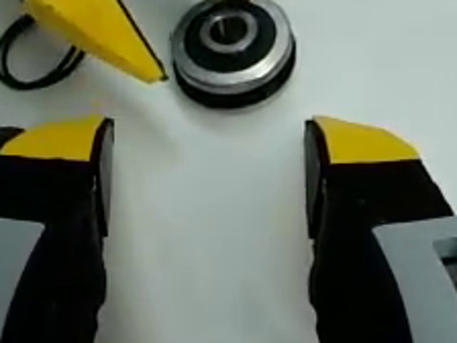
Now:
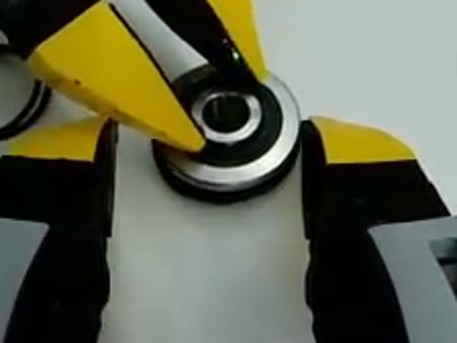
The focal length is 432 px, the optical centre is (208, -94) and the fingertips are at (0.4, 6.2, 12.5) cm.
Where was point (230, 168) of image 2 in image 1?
[234, 73]
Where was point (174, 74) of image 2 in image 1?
[187, 5]
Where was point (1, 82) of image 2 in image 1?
[44, 38]
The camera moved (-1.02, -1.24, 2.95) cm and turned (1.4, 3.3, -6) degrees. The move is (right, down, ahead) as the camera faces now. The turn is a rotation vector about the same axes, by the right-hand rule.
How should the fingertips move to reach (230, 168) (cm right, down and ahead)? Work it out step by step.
Same point in image 1: (234, 73)
Lens distortion: too large to triangulate
Depth by eye ≈ 9.7 cm
Right of the camera ≈ 0.6 cm
Down from the camera ≈ 6.8 cm
From the fingertips = (right, down, depth) − fingertips = (0.6, 6.8, 9.7) − (0.4, 6.2, 12.5) = (0.2, 0.6, -2.8) cm
If I closed now, would that point be between the fingertips? maybe
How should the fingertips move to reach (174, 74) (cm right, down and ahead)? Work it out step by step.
Same point in image 1: (187, 5)
Lens distortion: too large to triangulate
Depth by eye ≈ 14.3 cm
Right of the camera ≈ -1.2 cm
Down from the camera ≈ 5.9 cm
From the fingertips = (right, down, depth) − fingertips = (-1.2, 5.9, 14.3) − (0.4, 6.2, 12.5) = (-1.6, -0.3, 1.8) cm
If I closed now, would that point be between the fingertips? no
